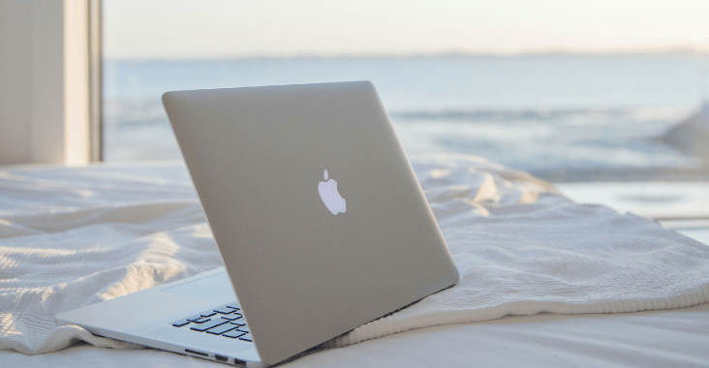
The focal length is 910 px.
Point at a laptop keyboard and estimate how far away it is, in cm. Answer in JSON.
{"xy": [218, 322], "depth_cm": 85.6}
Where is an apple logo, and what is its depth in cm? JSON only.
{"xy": [331, 196], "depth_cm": 89.3}
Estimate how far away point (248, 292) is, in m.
0.783
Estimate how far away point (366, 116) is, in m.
0.992
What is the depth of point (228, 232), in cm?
79.3
